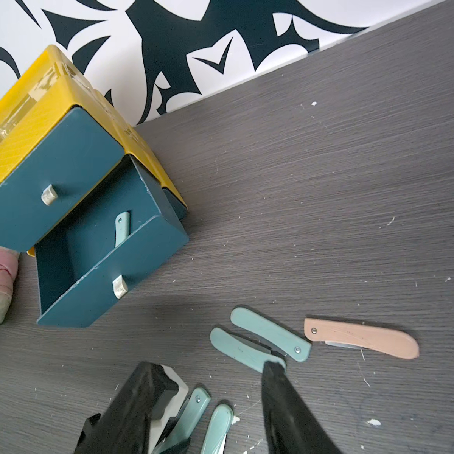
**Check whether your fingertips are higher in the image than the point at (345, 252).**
No.

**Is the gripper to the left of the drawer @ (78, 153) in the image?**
No.

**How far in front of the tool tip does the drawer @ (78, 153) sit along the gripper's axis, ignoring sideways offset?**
21.9 centimetres.

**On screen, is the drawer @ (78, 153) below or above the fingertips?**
Above.

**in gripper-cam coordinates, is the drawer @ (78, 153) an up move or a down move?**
Up.

